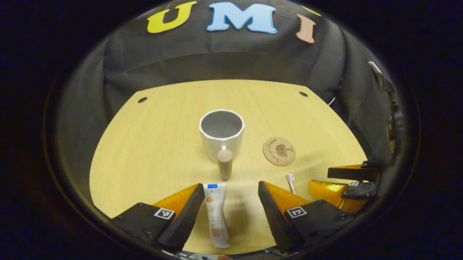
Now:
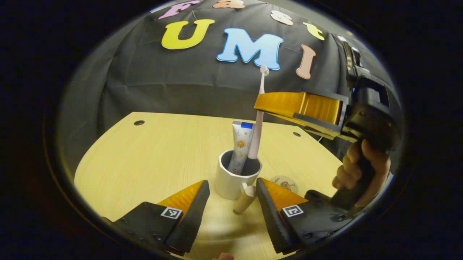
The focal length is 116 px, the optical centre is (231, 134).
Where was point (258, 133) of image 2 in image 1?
moved
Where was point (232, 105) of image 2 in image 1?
[232, 68]
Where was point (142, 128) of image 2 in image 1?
[145, 104]
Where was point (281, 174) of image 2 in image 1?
[279, 135]
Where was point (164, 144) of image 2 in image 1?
[164, 113]
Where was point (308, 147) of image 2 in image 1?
[315, 110]
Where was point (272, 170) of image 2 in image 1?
[269, 131]
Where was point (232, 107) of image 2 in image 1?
[232, 70]
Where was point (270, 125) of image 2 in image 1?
[275, 84]
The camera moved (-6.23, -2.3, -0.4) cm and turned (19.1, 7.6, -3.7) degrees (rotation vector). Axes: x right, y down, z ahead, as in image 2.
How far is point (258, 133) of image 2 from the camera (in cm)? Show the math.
Match in image 1: it moved, so can't triangulate
Estimated depth: about 16.6 cm
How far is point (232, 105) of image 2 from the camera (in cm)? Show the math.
Match in image 1: (232, 68)
Lens distortion: too large to triangulate
Estimated depth: about 64.4 cm
